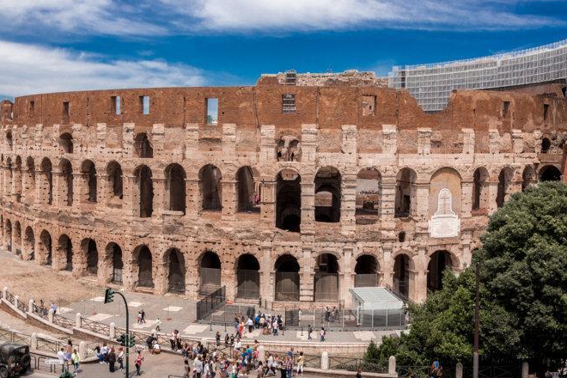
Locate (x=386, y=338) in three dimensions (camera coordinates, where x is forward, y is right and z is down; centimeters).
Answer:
(2788, 501, 725)

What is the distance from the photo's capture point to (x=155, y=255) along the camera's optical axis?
3948 cm

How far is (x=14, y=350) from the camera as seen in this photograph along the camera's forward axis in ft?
84.0

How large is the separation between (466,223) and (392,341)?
1438cm

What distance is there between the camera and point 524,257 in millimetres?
25551

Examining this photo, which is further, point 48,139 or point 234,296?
point 48,139

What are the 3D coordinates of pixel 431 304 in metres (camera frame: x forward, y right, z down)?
(28.31, 7.39, 5.71)

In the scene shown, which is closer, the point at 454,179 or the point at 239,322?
the point at 239,322

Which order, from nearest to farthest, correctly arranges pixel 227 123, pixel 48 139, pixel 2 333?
pixel 2 333
pixel 227 123
pixel 48 139

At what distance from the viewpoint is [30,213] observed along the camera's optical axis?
47.6m

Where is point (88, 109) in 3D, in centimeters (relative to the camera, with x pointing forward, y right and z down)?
(4257, -1498, -613)

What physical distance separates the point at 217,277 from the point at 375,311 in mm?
11277

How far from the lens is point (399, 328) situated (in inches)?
1298

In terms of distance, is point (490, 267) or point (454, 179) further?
point (454, 179)

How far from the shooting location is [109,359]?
27306 mm

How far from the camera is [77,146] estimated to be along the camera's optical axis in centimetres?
4316

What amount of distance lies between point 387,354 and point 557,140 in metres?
25.5

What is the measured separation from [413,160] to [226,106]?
13.1 meters

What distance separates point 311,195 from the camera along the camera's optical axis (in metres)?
36.5

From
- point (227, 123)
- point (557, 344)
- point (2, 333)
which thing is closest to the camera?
point (557, 344)

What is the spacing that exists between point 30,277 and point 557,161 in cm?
4093

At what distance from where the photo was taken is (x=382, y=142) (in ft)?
121

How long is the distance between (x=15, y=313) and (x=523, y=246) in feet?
98.2
